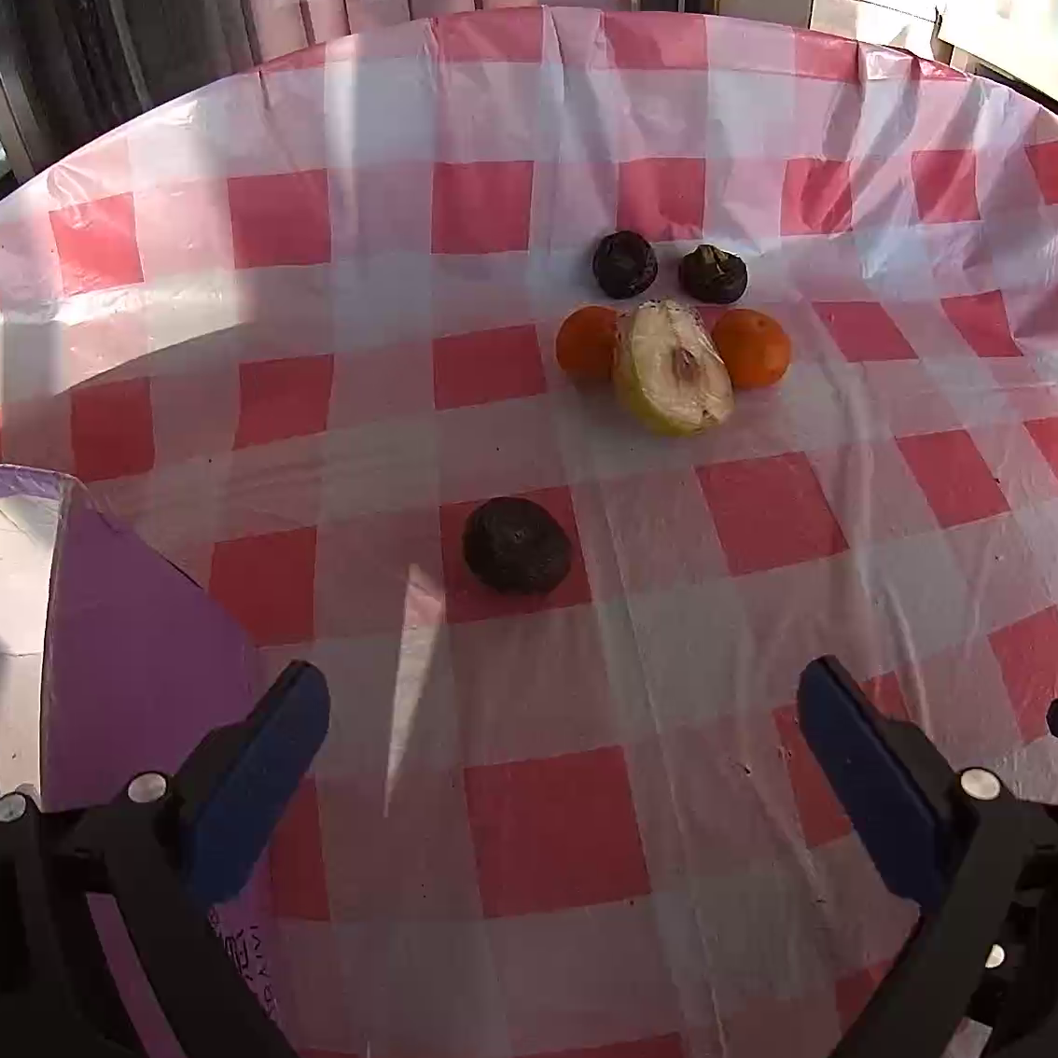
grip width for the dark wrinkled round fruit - 1.6in
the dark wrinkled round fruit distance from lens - 7.9in
